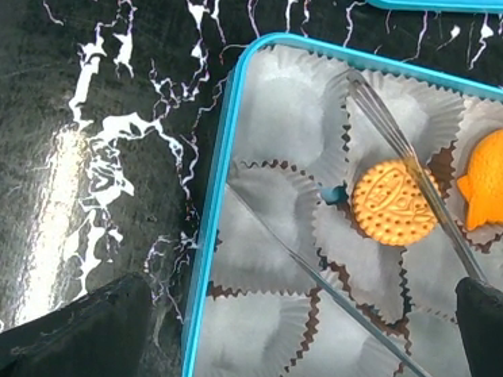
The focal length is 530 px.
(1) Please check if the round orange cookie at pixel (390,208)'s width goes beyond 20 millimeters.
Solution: Yes
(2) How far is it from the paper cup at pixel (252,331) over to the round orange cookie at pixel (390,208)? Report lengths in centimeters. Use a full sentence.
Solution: Taking depth into account, the paper cup at pixel (252,331) and the round orange cookie at pixel (390,208) are 9.8 centimeters apart.
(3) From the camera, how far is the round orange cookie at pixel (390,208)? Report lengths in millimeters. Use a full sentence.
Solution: From where the picture was taken, the round orange cookie at pixel (390,208) is about 285 millimeters away.
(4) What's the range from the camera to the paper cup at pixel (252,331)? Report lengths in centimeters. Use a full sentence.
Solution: Relative to the camera, the paper cup at pixel (252,331) sits at a depth of 27.6 centimeters.
